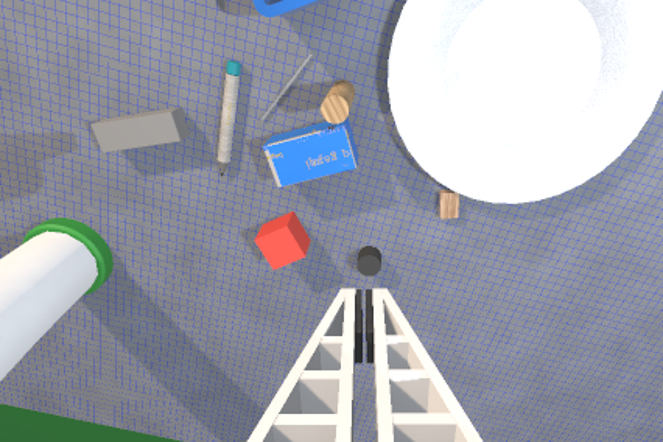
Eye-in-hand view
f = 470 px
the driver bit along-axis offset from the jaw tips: 0.348 metres
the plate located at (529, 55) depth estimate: 0.416 metres
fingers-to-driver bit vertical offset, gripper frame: Up 0.012 metres
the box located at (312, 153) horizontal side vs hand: Left
